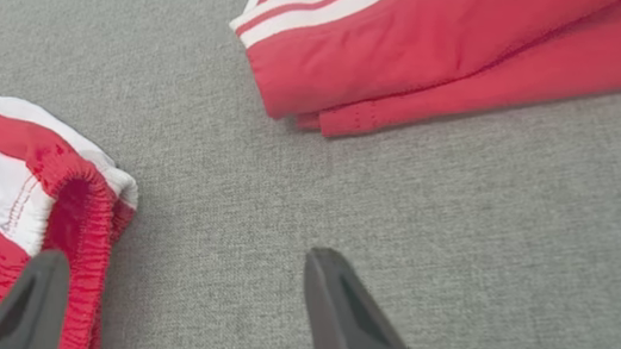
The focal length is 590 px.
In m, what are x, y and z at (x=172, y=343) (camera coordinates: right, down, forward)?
(-0.044, 0.055, 0.183)

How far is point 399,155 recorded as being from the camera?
200mm

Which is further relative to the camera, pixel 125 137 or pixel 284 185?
pixel 125 137

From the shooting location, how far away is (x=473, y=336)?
0.164 m

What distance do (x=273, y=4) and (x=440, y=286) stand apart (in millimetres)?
112

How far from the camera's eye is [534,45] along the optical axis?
0.198 m

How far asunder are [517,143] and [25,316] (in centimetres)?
15.4

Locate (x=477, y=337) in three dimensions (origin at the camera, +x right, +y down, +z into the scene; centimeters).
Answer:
(4.3, 4.3, 16.4)

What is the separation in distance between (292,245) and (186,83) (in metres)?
0.098

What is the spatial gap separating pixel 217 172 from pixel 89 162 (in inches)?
2.01

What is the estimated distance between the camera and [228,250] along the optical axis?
19.6 cm

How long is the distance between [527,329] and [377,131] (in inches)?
3.04

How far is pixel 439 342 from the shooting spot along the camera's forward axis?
16.5cm

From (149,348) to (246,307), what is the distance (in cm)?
3.5

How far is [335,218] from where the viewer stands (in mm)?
193

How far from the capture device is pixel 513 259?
173 millimetres

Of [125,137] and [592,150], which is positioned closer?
[592,150]

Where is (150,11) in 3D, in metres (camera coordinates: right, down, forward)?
(-0.080, -0.083, 0.292)

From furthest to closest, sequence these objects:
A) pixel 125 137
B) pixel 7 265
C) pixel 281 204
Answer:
pixel 125 137 → pixel 281 204 → pixel 7 265

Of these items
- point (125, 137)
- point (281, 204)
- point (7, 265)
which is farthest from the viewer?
point (125, 137)

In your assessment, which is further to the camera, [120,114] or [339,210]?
[120,114]

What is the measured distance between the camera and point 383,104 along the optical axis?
201 millimetres

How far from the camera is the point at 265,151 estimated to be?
21.5cm
